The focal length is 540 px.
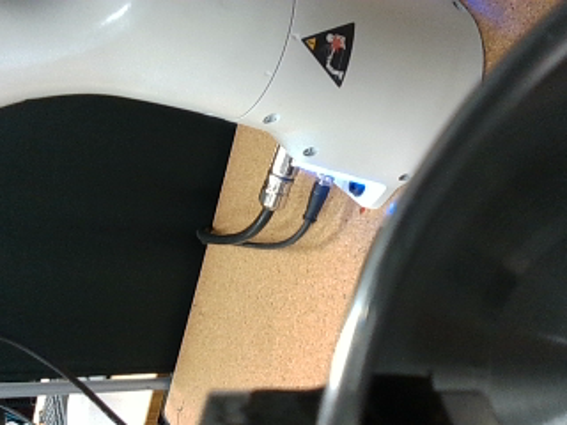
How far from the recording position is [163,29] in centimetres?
27.4

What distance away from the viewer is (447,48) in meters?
0.352

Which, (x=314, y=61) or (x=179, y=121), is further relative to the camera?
(x=179, y=121)

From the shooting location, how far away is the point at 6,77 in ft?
0.869

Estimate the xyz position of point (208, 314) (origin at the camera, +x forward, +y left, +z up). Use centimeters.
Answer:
(65.5, 10.2, -12.4)

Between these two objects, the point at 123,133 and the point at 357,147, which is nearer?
the point at 357,147

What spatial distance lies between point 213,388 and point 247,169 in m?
0.253

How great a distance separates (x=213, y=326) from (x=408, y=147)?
365 millimetres

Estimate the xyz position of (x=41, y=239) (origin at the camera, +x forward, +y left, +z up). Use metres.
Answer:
(0.607, 0.279, -0.032)

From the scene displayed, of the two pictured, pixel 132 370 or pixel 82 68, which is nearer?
pixel 82 68

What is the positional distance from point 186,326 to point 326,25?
0.492 meters

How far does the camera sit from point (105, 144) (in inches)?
24.00

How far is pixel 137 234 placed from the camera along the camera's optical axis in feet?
2.139

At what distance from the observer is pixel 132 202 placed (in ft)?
2.096

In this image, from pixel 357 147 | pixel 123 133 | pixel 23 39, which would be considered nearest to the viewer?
pixel 23 39

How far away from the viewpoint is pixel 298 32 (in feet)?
1.000

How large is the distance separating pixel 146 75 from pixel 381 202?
21.0cm

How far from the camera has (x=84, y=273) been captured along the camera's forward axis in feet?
2.089

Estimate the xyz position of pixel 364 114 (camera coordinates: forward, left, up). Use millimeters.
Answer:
(344, -45, 62)

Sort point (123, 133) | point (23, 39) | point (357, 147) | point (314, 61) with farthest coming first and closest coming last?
point (123, 133), point (357, 147), point (314, 61), point (23, 39)

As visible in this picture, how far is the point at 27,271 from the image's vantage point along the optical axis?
0.609 meters

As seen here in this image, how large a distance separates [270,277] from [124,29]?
1.069 feet

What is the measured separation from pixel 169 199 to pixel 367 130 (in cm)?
36.4
